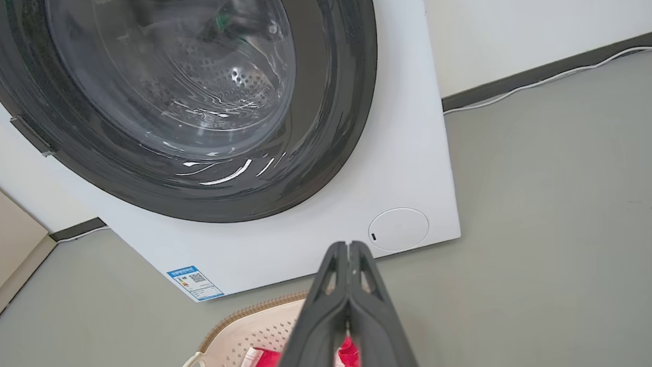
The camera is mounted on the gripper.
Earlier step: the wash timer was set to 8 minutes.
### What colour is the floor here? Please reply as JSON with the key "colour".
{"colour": "grey"}

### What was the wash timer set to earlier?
8 minutes

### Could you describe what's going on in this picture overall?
A grey gripper points down toward a cream basket with something red in it, sitting on the floor. Behind it is a white front-loading washing machine with a big round dark-rimmed door. A cable runs along the foot of the wall.

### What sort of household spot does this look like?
A laundry area

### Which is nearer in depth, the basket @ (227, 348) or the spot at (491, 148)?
the basket @ (227, 348)

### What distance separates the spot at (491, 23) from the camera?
approx. 88.3 centimetres

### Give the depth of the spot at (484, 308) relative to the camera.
approx. 46.9 centimetres

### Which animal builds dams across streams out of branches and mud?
Beavers build dams across streams out of branches and mud.

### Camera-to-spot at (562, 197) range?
approx. 57.9 centimetres

